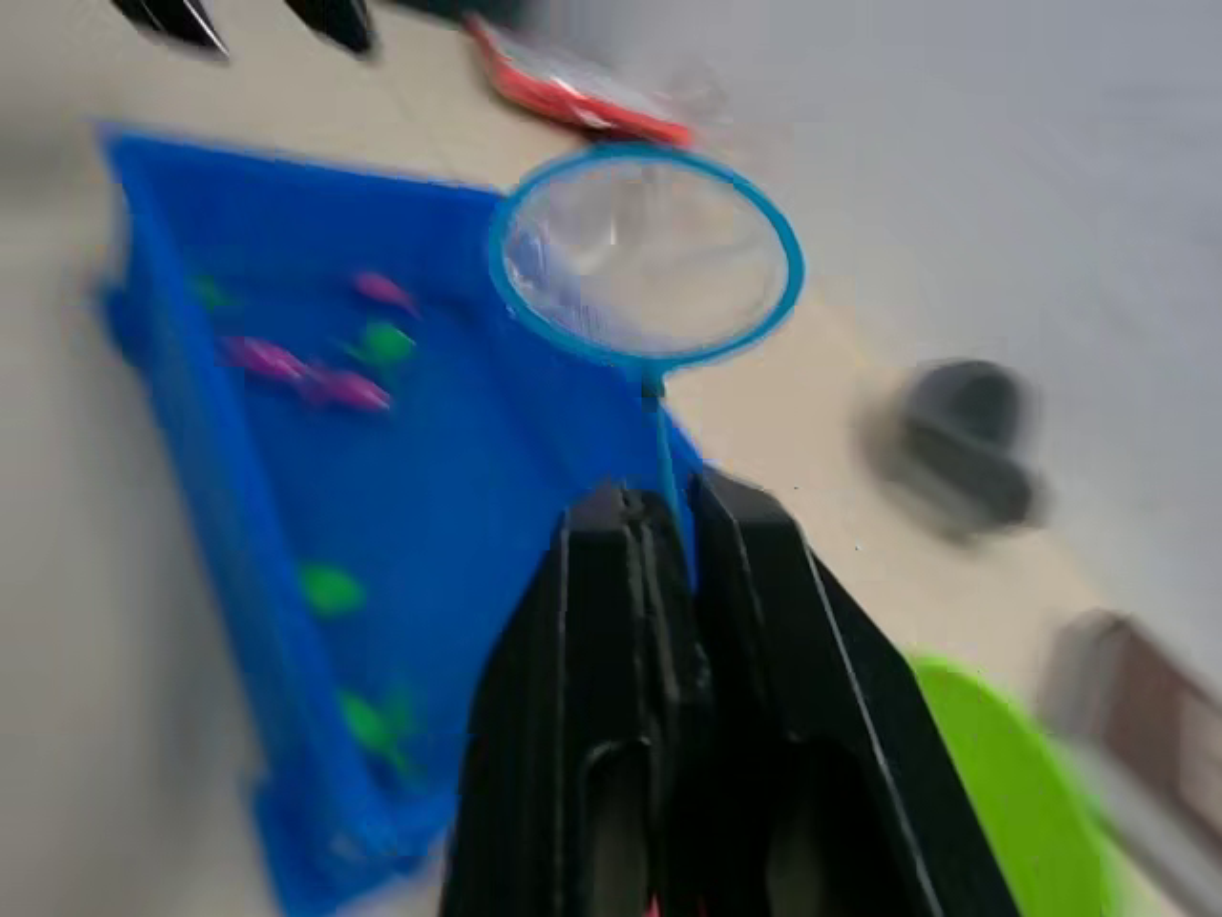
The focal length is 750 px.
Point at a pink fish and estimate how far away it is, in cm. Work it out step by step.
Pixel: (371, 285)
Endpoints: (354, 278), (416, 302)
Apparent span = √((416 − 354)² + (302 − 278)²) = 66 px
Actual span ≈ 3.2 cm
Depth = focal length × actual span ÷ apparent span = 750 × 3.2 ÷ 66 = 36.4 cm
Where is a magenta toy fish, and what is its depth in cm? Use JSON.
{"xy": [260, 358], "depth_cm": 31.1}
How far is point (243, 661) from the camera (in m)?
0.238
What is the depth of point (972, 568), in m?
0.526
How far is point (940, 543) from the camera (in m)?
0.527
